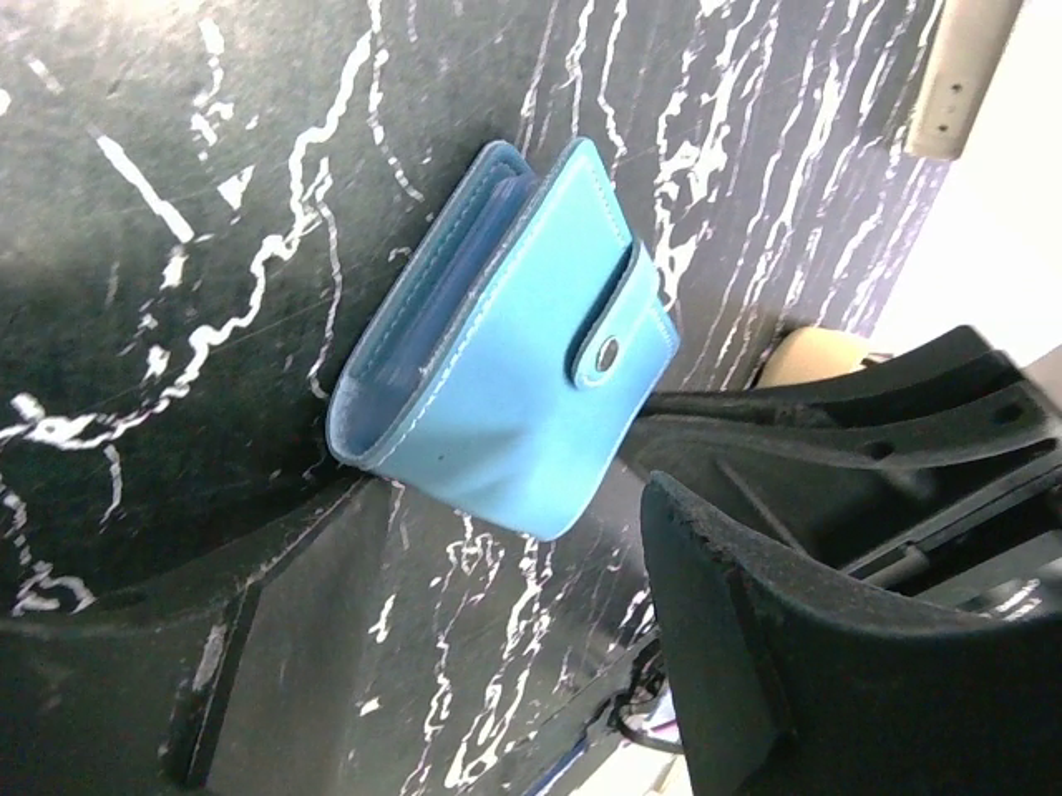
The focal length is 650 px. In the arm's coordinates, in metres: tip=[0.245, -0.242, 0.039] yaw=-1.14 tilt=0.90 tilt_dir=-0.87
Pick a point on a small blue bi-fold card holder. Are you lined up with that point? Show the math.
Small blue bi-fold card holder: at (506, 364)
Going straight down, the gripper lands at: (490, 472)
Gap right in the image ≈ 0.006 m
Gap up in the image ≈ 0.028 m
Image right, in the arm's axes = (cos(yaw), sin(yaw)) = (cos(-1.14), sin(-1.14)) = (0.418, -0.909)
Image up, in the arm's axes = (-sin(yaw), cos(yaw)) = (0.909, 0.418)
Move = gap right × image right + gap up × image up = 0.006 × (0.418, -0.909) + 0.028 × (0.909, 0.418) = (0.028, 0.006) m
New position = tip + move = (0.245, -0.242) + (0.028, 0.006) = (0.273, -0.236) m
Length of the move = √(0.028² + 0.006²) = 0.029 m
Lined up (within 0.02 m)? 0.029 ≥ 0.02, so no
